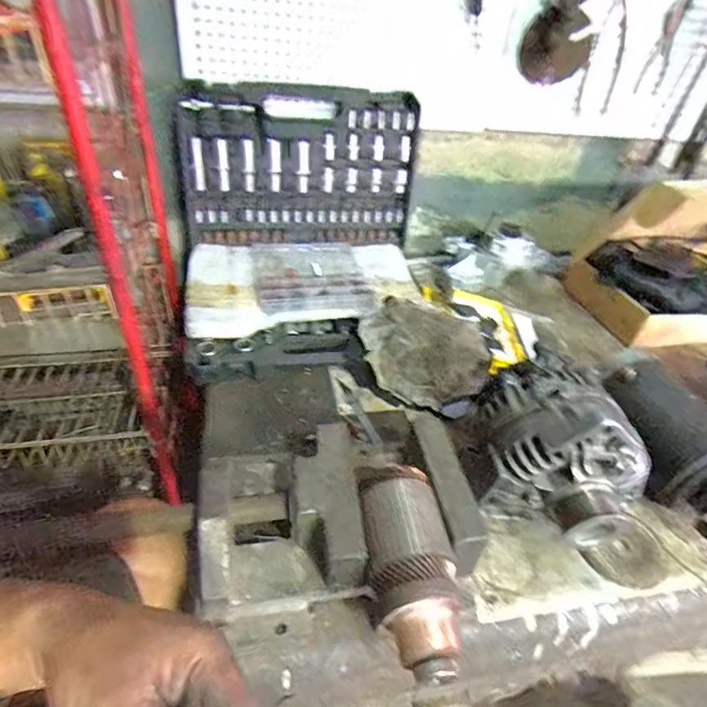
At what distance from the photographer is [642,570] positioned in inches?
20.02

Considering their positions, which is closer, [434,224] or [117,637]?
[117,637]

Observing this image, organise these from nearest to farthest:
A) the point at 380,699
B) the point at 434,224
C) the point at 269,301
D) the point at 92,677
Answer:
the point at 92,677
the point at 380,699
the point at 269,301
the point at 434,224

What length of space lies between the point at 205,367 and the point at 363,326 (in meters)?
0.22

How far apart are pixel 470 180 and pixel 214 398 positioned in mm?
666

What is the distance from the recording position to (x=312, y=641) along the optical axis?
17.03 inches

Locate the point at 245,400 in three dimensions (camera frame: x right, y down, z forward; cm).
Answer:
(-14.1, 6.2, 63.9)

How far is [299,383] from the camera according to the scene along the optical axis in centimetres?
66.7

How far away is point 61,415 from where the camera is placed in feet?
3.23

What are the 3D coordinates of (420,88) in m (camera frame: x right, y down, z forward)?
(0.109, -0.432, 0.798)

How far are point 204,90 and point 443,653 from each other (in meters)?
0.73

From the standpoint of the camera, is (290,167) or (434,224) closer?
(290,167)

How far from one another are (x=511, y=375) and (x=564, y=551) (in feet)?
0.64

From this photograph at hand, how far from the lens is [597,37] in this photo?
78.6 cm

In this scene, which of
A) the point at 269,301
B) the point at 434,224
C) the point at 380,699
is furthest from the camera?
the point at 434,224

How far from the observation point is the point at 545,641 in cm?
48.3

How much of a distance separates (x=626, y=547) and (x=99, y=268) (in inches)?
26.75

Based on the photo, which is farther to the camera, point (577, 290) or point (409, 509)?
point (577, 290)

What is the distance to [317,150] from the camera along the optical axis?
2.589 ft

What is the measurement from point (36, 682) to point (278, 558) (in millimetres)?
194

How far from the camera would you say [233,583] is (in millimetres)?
426

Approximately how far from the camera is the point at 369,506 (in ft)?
1.40

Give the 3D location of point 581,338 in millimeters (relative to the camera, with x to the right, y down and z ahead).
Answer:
(392, -26, 841)
